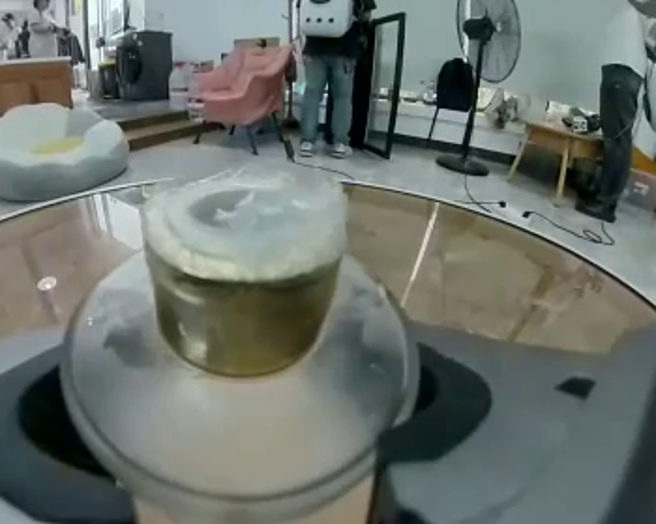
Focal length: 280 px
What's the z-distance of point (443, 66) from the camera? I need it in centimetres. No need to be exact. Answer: About 235 centimetres.
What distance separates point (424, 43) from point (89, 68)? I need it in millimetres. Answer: About 6401 millimetres.
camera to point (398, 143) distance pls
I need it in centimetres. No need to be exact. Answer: About 272 centimetres.
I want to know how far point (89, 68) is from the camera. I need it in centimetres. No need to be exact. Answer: About 354 centimetres.
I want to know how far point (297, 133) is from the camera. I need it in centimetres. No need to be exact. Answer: About 265 centimetres.
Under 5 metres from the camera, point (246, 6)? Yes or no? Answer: Yes.
